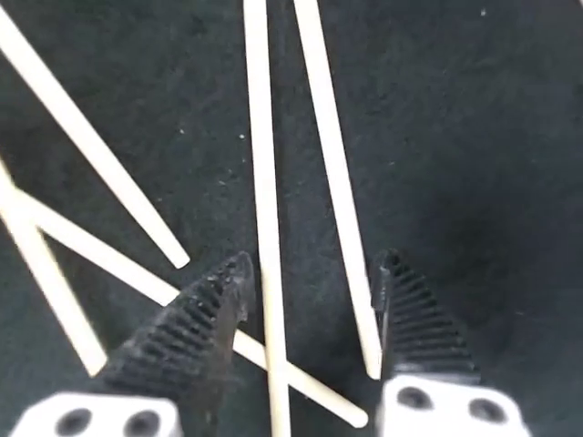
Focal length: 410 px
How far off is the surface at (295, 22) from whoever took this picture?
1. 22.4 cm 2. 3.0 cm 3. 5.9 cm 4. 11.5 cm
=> 4. 11.5 cm
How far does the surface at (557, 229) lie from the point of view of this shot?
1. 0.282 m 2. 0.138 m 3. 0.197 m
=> 2. 0.138 m
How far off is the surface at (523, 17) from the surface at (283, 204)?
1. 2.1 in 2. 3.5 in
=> 2. 3.5 in
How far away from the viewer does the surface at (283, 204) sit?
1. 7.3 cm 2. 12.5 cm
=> 2. 12.5 cm
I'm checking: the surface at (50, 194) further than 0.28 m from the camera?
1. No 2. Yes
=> 1. No
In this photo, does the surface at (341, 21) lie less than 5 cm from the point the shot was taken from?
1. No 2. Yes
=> 1. No
